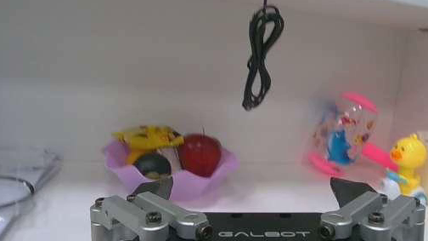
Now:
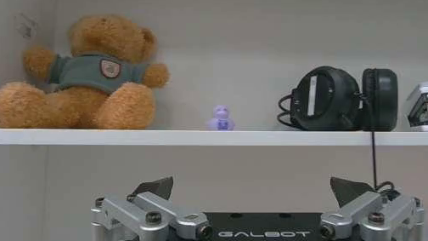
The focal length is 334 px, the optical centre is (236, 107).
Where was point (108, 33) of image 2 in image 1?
out of view
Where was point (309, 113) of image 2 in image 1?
out of view
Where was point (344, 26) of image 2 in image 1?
out of view
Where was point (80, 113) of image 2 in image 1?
out of view
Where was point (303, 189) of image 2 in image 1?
[207, 44]
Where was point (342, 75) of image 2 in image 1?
out of view
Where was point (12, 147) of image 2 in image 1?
out of view
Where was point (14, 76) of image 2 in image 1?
out of view
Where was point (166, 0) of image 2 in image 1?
out of view
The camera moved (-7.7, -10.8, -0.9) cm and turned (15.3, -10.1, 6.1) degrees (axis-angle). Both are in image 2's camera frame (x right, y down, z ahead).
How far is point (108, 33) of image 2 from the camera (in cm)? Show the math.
Match in image 1: out of view, so can't triangulate
Depth ≈ 53.1 cm
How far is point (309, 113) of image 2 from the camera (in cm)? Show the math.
Match in image 1: out of view, so can't triangulate
Depth ≈ 48.4 cm
